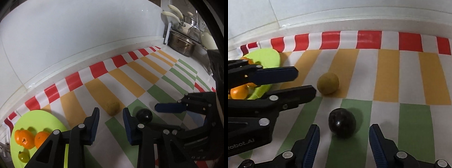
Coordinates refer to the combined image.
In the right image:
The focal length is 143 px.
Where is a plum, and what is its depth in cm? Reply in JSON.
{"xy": [341, 121], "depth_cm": 12.9}
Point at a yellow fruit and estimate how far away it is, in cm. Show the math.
Position in the image: (328, 83)
Opposite edges: (322, 74), (333, 93)
Size in the image = √((333 − 322)² + (93 − 74)²) = 22 px
Actual size ≈ 2.7 cm
Distance = focal length × actual size ÷ size in the image = 143 × 2.7 ÷ 22 = 17.6 cm
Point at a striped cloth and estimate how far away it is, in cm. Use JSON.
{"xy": [411, 127], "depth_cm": 13.4}
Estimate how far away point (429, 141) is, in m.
0.119
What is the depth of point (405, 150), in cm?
12.0
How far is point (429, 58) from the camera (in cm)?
19.6
